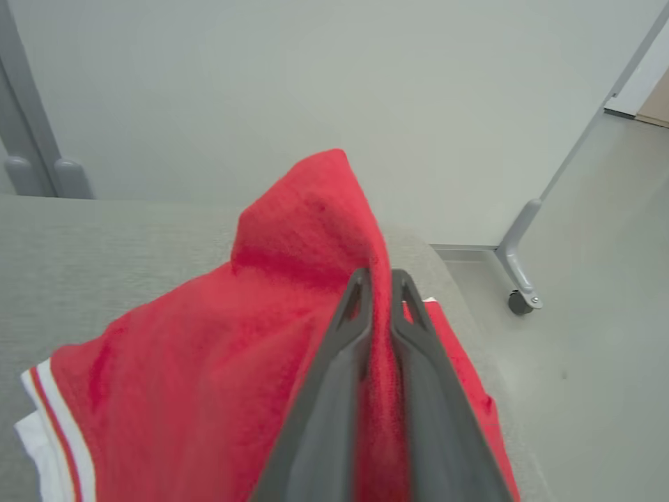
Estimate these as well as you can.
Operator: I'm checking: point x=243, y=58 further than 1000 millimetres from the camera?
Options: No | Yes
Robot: No
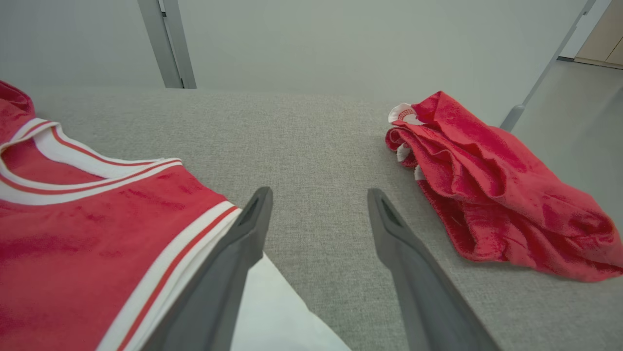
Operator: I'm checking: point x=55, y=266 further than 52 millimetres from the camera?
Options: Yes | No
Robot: Yes
